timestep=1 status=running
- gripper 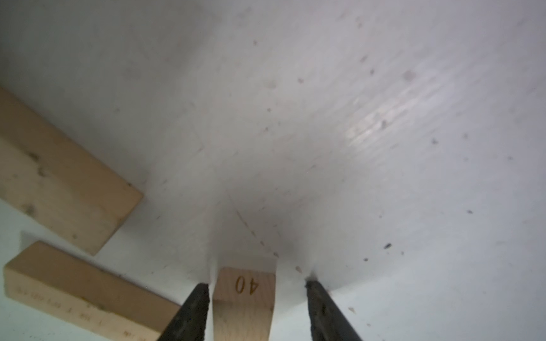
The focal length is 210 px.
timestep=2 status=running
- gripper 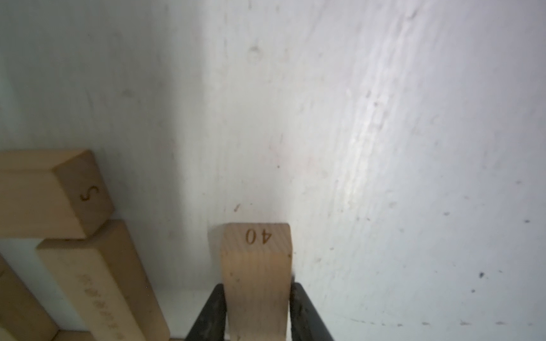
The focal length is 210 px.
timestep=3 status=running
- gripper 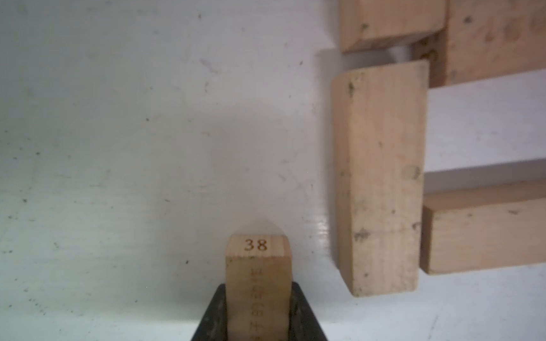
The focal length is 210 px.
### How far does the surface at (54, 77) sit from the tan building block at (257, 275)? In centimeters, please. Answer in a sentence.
It comes to 9.7cm.

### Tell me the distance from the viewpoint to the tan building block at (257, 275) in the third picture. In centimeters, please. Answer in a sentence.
It's 7.7cm away.

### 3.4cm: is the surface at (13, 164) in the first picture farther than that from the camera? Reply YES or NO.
YES.

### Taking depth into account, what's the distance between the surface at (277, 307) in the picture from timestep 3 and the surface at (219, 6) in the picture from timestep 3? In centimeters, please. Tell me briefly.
Best guess: 10.0cm.

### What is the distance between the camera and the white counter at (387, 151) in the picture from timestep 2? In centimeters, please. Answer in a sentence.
I'd estimate 6.6cm.

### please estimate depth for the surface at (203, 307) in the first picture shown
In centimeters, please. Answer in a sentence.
The depth is 8.5cm.

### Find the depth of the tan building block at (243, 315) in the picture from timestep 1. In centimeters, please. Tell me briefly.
8.4cm or so.

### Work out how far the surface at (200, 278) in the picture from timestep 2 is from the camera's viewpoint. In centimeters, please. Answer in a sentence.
The depth is 9.0cm.

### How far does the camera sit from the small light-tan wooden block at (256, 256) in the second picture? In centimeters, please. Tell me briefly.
7.1cm or so.

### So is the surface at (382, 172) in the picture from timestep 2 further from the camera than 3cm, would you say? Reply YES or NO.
YES.

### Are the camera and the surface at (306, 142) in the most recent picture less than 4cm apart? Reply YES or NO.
NO.

